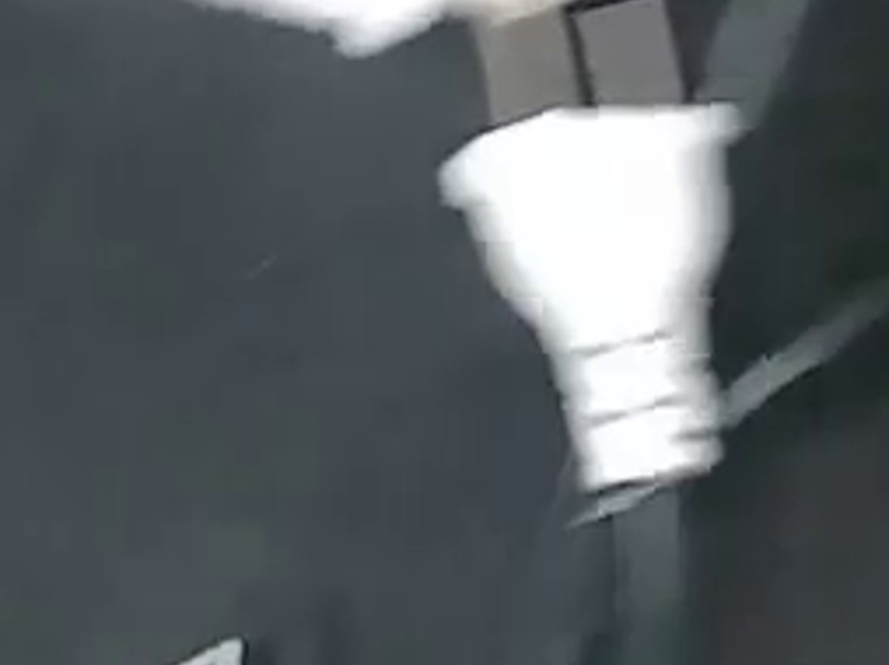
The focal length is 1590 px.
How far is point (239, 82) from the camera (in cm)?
19.2
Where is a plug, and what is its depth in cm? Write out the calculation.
Pixel: (603, 239)
Edges: (588, 110), (588, 488)
Apparent span = 488 − 110 = 378 px
Physical span ≈ 4.4 cm
Depth = focal length × physical span ÷ apparent span = 1590 × 4.4 ÷ 378 = 18.5 cm
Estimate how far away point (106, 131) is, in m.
0.20
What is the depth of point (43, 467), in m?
0.20
